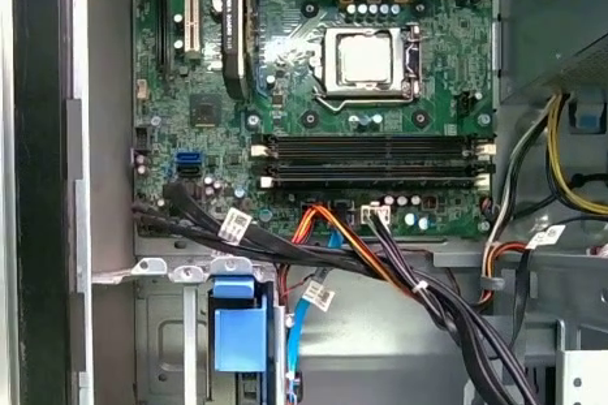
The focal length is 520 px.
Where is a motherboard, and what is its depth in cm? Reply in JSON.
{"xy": [310, 73], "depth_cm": 35.1}
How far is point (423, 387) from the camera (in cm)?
37.4
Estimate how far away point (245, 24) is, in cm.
28.3
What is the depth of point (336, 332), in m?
0.373
